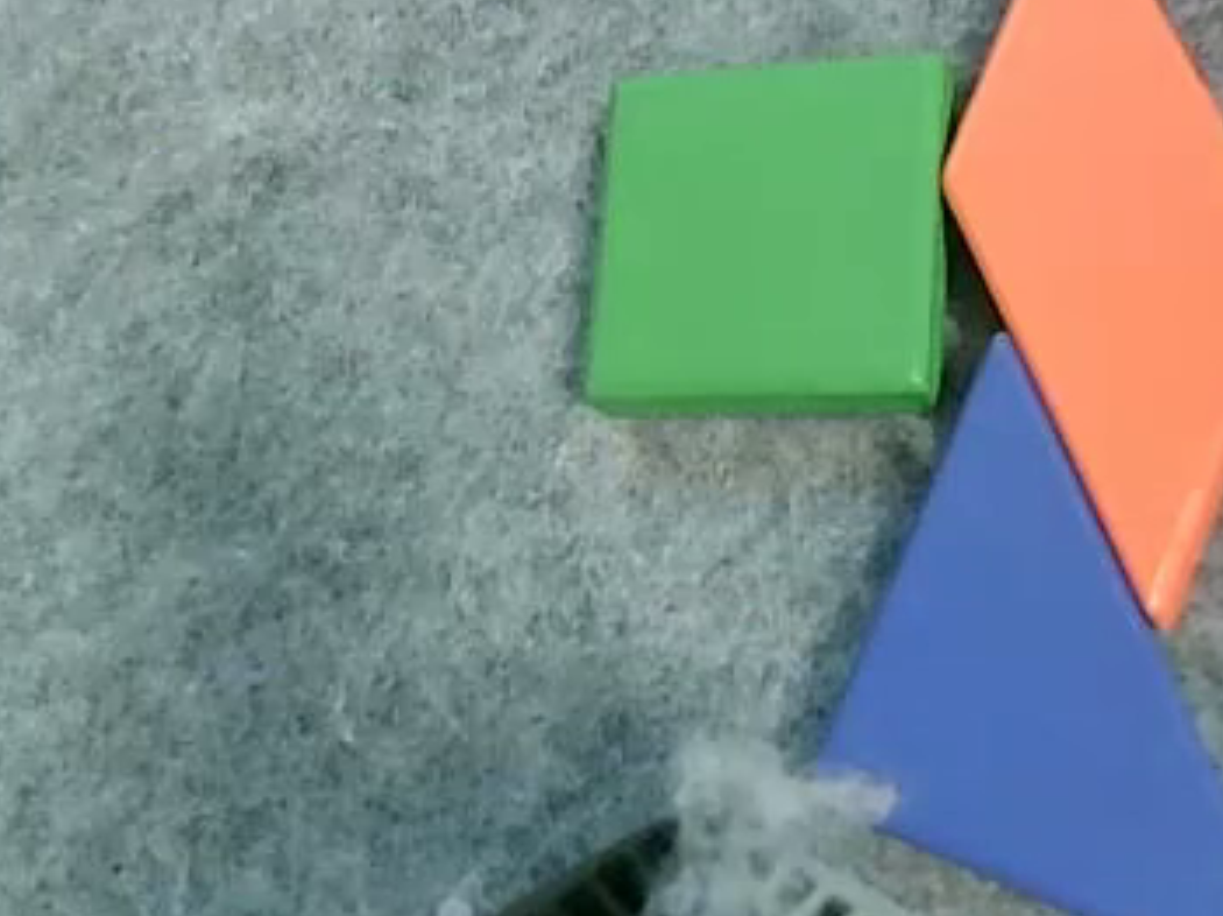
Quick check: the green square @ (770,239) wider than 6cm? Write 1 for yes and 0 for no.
0
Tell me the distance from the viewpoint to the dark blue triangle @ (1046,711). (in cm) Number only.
13.8
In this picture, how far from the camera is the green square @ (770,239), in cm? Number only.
15.6
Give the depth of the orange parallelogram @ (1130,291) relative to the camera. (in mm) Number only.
143
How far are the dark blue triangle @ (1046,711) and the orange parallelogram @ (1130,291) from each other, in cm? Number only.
3.9
